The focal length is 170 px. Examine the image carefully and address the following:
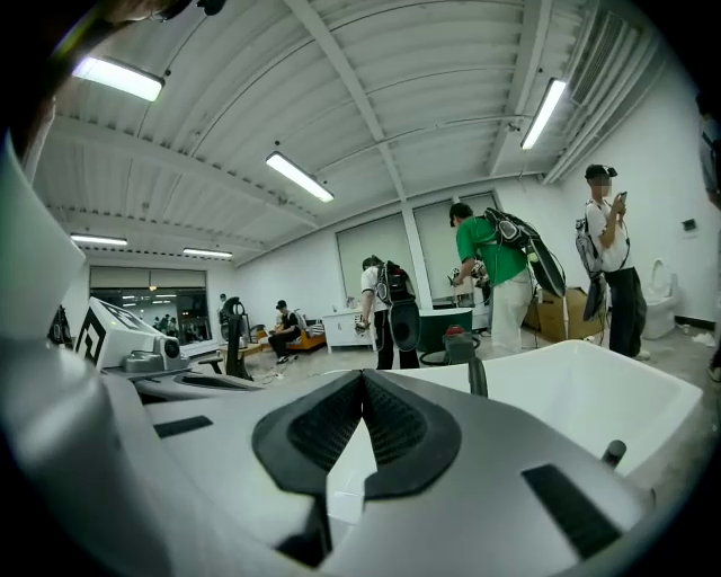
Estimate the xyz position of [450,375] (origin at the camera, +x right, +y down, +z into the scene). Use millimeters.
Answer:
(417, 433, 713)

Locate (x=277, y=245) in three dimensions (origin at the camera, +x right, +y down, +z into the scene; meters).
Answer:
(-2.246, -1.077, 4.107)

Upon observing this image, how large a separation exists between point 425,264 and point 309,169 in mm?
2535

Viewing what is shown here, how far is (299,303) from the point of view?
4087mm

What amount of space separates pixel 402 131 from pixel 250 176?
7.028 ft

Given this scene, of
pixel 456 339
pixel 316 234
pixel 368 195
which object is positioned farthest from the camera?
pixel 316 234

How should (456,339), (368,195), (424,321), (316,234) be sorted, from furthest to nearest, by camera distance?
(316,234) → (368,195) → (424,321) → (456,339)

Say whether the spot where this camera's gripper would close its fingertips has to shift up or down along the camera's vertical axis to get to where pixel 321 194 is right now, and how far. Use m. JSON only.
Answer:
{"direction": "up", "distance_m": 1.406}

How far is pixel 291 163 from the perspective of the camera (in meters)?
1.59

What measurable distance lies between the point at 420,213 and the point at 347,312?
7.949 feet

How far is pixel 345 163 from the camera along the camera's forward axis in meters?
2.15

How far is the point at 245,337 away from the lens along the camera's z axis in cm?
252.2

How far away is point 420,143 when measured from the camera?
1.87 m

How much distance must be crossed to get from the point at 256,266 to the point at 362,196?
12.382ft

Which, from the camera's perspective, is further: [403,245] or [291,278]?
[291,278]

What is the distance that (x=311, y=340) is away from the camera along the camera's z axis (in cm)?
335.2

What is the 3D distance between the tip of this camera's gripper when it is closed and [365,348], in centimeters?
331.7

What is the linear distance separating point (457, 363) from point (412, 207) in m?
2.83

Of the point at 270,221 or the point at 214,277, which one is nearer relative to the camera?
the point at 270,221

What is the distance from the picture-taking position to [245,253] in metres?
4.53

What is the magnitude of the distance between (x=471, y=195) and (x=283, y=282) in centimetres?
480.3

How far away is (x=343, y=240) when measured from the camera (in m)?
3.76

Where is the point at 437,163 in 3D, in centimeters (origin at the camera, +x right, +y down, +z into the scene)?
(121.9, -201.3, 231.0)

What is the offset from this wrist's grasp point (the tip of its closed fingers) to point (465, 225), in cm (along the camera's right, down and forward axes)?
(81.4, -52.9, 107.5)

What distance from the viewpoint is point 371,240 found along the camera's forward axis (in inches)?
139.17

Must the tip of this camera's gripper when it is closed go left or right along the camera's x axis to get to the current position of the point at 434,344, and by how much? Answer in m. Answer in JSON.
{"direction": "right", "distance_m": 1.068}

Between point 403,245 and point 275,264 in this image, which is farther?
point 275,264
